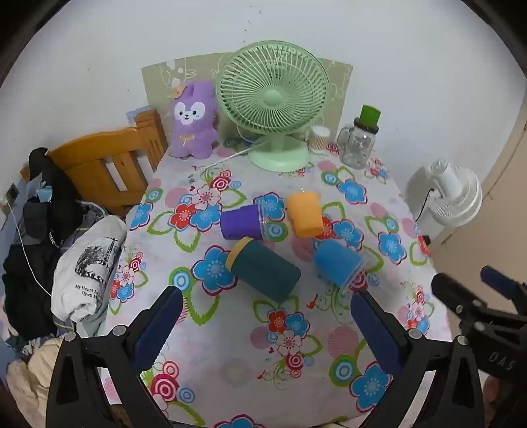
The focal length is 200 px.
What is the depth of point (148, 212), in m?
0.419
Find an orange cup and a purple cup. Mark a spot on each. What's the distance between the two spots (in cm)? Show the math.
Orange cup: at (304, 210), depth ~ 36.6 cm
Purple cup: at (247, 220), depth ~ 34.0 cm
Gap in the image plane ~ 10.4 cm
Depth gap = 36.6 - 34.0 = 2.6 cm
Straight-line distance = sqrt(gap in the image plane**2 + depth gap**2) = sqrt(10.4**2 + 2.6**2) = 10.7 cm
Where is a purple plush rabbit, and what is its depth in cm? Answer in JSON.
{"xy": [194, 109], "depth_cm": 44.0}
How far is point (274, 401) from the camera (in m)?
0.223
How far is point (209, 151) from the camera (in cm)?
53.5
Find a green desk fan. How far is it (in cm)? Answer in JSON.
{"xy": [271, 87], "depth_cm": 29.5}
